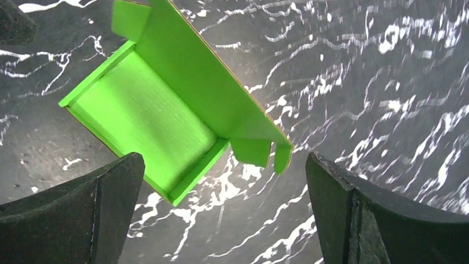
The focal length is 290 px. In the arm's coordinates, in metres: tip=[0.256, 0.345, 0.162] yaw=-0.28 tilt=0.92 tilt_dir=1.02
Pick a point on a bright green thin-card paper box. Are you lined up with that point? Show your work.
Bright green thin-card paper box: at (163, 103)
Where the gripper would land if it went straight down: (179, 142)
Error right in the image: about -0.016 m
Error up in the image: about 0.037 m
Image right, in the arm's axes = (cos(yaw), sin(yaw)) = (cos(-0.28), sin(-0.28)) = (0.961, -0.276)
Image up, in the arm's axes = (-sin(yaw), cos(yaw)) = (0.276, 0.961)
Move = error right * image right + error up * image up = -0.016 * (0.961, -0.276) + 0.037 * (0.276, 0.961) = (-0.005, 0.040) m
Target = tip + move = (0.256, 0.345) + (-0.005, 0.040) = (0.251, 0.385) m
Length of the move = sqrt((-0.005)^2 + 0.040^2) = 0.040 m
Lined up (within 0.02 m)? 0.040 >= 0.02, so no
